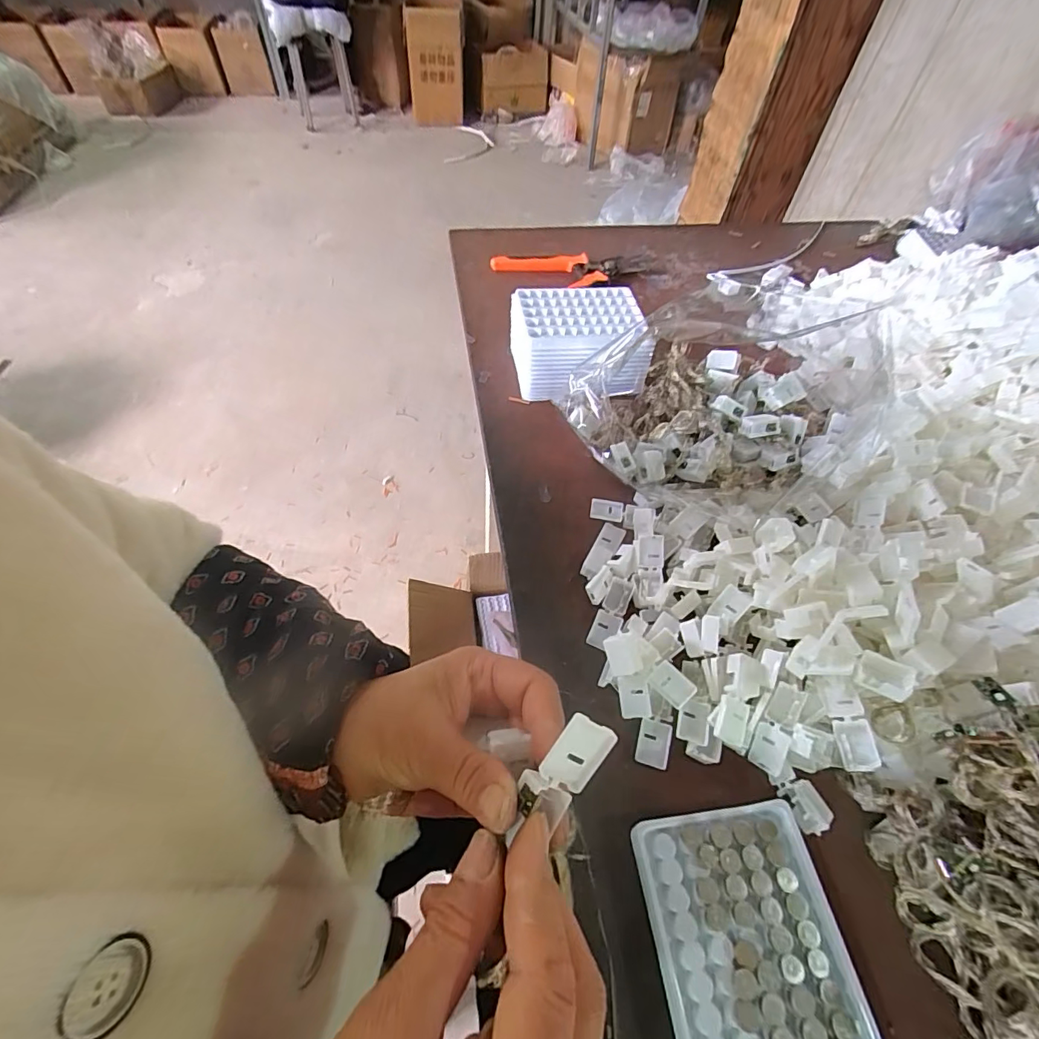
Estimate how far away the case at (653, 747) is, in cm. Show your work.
Edges: (658, 719), (649, 767)
Physical size ≈ 3.2 cm
Apparent size = sqrt((658 - 649)^2 + (767 - 719)^2) = 49 px
Focal length ≈ 480 px
Depth = focal length * physical size / apparent size = 480 * 3.2 / 49 = 31.3 cm
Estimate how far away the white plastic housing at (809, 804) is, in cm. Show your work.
Edges: (788, 781), (822, 834)
Physical size ≈ 3.9 cm
Apparent size = sqrt((822 - 788)^2 + (834 - 781)^2) = 63 px
Depth = focal length * physical size / apparent size = 480 * 3.9 / 63 = 29.7 cm
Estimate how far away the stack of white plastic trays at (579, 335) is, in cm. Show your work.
Edges: (509, 344), (654, 344)
Physical size ≈ 14.9 cm
Apparent size = 654 - 509 = 145 px
Depth = focal length * physical size / apparent size = 480 * 14.9 / 145 = 49.3 cm
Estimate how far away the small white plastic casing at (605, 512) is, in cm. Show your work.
Edges: (590, 508), (624, 513)
Physical size ≈ 3.0 cm
Apparent size = sqrt((624 - 590)^2 + (513 - 508)^2) = 34 px
Depth = focal length * physical size / apparent size = 480 * 3.0 / 34 = 42.4 cm
